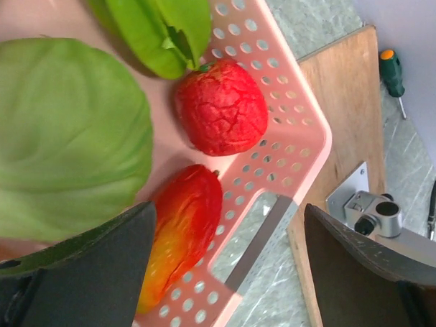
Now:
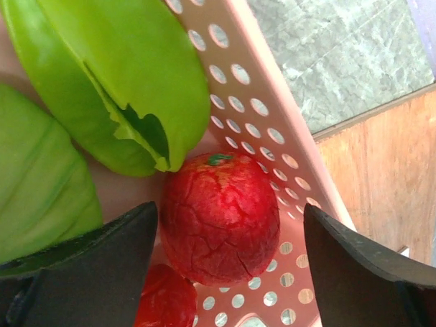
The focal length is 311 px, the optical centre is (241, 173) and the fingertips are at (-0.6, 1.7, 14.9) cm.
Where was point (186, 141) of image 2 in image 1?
[199, 48]
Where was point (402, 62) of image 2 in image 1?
[336, 11]
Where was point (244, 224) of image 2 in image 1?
[243, 98]
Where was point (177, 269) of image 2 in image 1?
[210, 153]
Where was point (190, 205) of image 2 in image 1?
[206, 101]
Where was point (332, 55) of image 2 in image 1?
[284, 7]
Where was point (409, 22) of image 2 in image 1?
out of view
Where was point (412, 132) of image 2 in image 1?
[352, 64]
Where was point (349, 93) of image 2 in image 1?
[301, 36]
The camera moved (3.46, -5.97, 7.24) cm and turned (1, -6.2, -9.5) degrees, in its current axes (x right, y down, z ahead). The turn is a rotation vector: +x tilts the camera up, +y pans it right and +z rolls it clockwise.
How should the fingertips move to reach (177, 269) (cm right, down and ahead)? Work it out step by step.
In image 1: (210, 153)
Lens distortion: small
Corrected for the turn = (210, 153) rotated by (-1, 6.2, 9.5) degrees = (247, 156)
Disparity in y = 156 − 269 = -113 px
Pixels from centre = 156 − 173 = -17 px
Depth = (focal length × move down − pixels from centre × move ahead) / disparity = (311 × (-5.97) − (-17) × 7.24) / (-113) = (-1856.67 − (-123.08)) / (-113) = -1733.59 / (-113) = 15.3 cm
Right of the camera = (x − centre x) × depth / focal length = (177 − 241) × 15.3 / 311 = -3.1 cm
Down from the camera = (y − centre y) × depth / focal length = (269 − 173) × 15.3 / 311 = 4.7 cm
Offset = (right, down, depth) − fingertips = (-3.1, 4.7, 15.3) − (-0.6, 1.7, 14.9) = (-2.5, 3.0, 0.4) cm
Is that point where the fingertips would close? no
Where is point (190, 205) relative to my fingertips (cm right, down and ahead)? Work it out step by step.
In image 1: (206, 101)
Lens distortion: small
Corrected for the turn = (206, 101) rotated by (-1, 6.2, 9.5) degrees = (252, 105)
Disparity in y = 105 − 205 = -100 px
Pixels from centre = 105 − 173 = -68 px
Depth = (focal length × move down − pixels from centre × move ahead) / disparity = (311 × (-5.97) − (-68) × 7.24) / (-100) = (-1856.67 − (-492.32)) / (-100) = -1364.35 / (-100) = 13.6 cm
Right of the camera = (x − centre x) × depth / focal length = (190 − 241) × 13.6 / 311 = -2.2 cm
Down from the camera = (y − centre y) × depth / focal length = (205 − 173) × 13.6 / 311 = 1.4 cm
Offset = (right, down, depth) − fingertips = (-2.2, 1.4, 13.6) − (-0.6, 1.7, 14.9) = (-1.6, -0.3, -1.3) cm
Is that point where the fingertips would close? maybe
